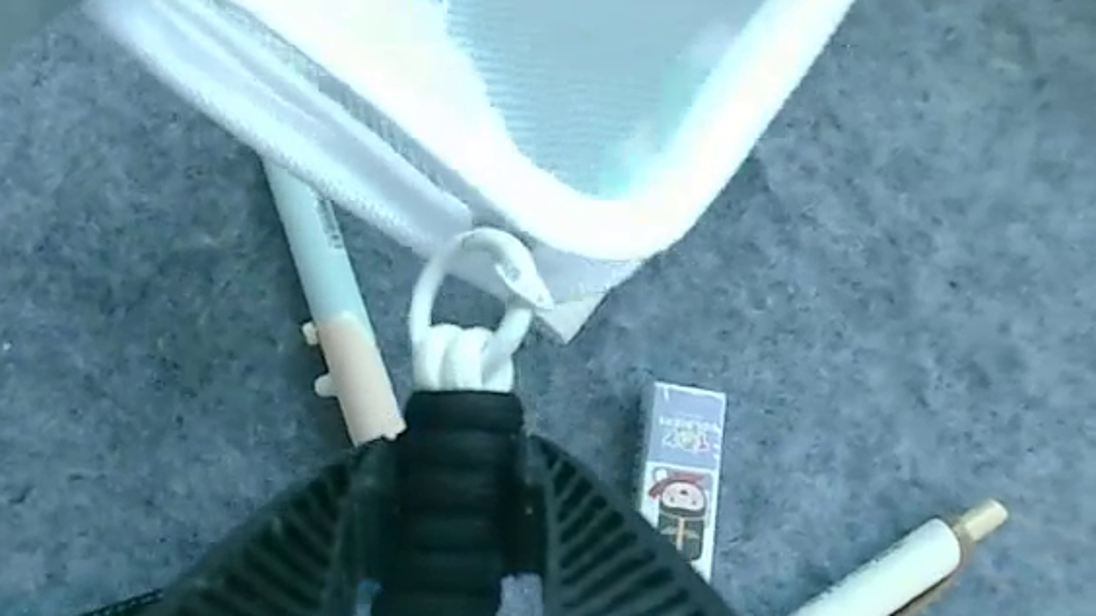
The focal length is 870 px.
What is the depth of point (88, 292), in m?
0.208
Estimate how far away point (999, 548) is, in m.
0.195
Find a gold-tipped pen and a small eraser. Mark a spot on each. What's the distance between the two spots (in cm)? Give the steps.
Gold-tipped pen: pixel (873, 587), depth ≈ 18.5 cm
Small eraser: pixel (683, 469), depth ≈ 18.5 cm
Offset in the image plane ≈ 4.7 cm
Depth offset = 18.5 − 18.5 = 0.0 cm
Distance = √(offset in the image plane² + depth offset²) = √(4.7² + 0.0²) = 4.7 cm
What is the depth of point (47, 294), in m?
0.208
